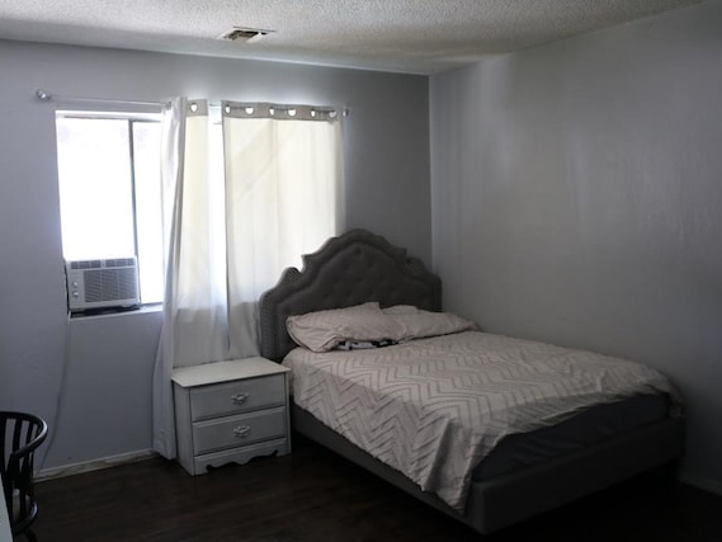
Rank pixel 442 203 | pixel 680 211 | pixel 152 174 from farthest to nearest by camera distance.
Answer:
pixel 442 203
pixel 152 174
pixel 680 211

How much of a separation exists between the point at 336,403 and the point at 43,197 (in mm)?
1900

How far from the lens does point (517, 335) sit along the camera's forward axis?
4317 millimetres

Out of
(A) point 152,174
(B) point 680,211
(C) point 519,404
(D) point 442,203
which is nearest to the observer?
(C) point 519,404

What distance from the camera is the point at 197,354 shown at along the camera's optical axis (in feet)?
13.4

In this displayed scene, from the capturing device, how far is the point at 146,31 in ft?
11.1

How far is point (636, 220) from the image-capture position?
355 cm

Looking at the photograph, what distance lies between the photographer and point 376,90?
183 inches

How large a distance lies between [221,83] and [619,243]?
2478 mm

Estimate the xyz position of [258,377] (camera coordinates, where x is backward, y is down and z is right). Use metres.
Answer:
(-3.79, 0.60, -0.58)

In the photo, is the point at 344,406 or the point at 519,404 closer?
the point at 519,404

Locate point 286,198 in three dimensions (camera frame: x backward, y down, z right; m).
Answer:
(-4.29, -0.46, -0.48)

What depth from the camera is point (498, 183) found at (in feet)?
14.3

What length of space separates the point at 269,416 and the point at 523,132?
230 centimetres

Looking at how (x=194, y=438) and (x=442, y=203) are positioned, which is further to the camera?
(x=442, y=203)

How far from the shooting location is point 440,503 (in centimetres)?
283

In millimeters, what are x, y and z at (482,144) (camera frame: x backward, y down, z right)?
(-4456, -839, 805)

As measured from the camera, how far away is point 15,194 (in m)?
3.49

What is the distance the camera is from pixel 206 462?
366 cm

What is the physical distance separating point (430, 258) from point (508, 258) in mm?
779

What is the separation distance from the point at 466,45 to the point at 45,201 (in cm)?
250

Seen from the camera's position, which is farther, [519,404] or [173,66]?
[173,66]

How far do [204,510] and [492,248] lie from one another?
2405 mm
